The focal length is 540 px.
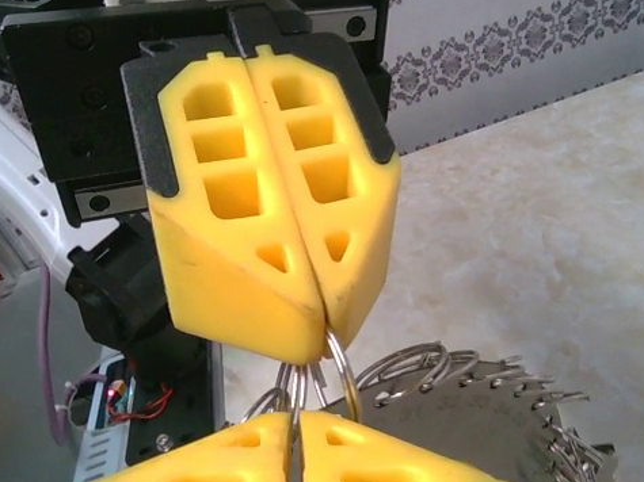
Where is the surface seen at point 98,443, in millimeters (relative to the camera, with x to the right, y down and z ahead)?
(-188, 171, 438)

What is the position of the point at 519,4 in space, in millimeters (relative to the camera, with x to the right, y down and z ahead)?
(256, -306, 696)

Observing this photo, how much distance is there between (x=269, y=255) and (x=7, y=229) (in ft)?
2.428

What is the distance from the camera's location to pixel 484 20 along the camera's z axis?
698 mm

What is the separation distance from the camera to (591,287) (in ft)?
1.424

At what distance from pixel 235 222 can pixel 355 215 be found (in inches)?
0.87

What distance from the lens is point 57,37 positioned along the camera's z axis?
0.387 feet

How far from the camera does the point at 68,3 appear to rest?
209 mm

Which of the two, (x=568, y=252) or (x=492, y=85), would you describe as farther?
(x=492, y=85)

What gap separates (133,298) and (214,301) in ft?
1.032

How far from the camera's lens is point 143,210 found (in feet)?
0.544

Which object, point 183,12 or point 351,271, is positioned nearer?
point 351,271

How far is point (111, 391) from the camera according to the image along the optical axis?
476 mm

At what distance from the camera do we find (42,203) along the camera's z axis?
14.81 inches

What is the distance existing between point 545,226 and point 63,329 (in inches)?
20.44

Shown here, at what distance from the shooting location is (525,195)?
55.6 cm

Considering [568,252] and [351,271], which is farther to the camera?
[568,252]
